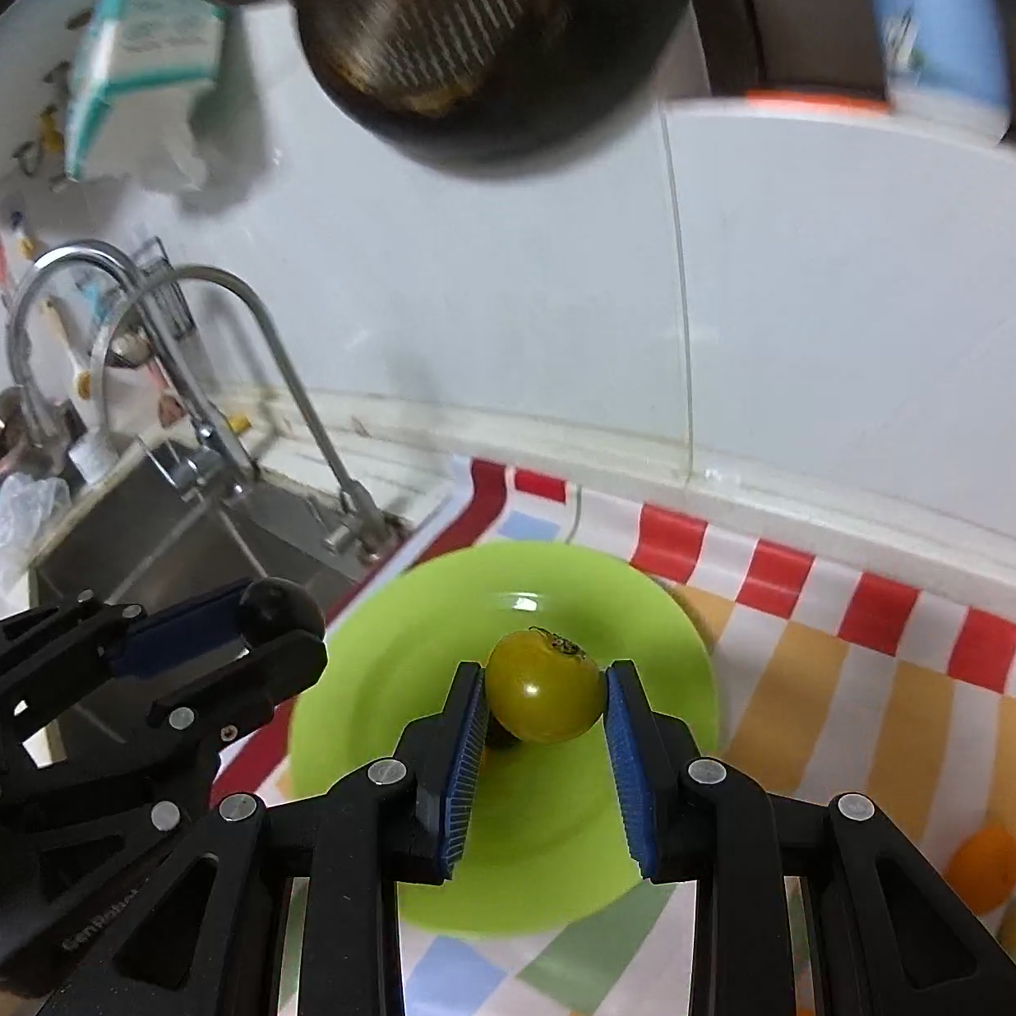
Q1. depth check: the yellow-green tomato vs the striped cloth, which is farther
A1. striped cloth

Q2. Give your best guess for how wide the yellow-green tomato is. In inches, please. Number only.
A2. 1.1

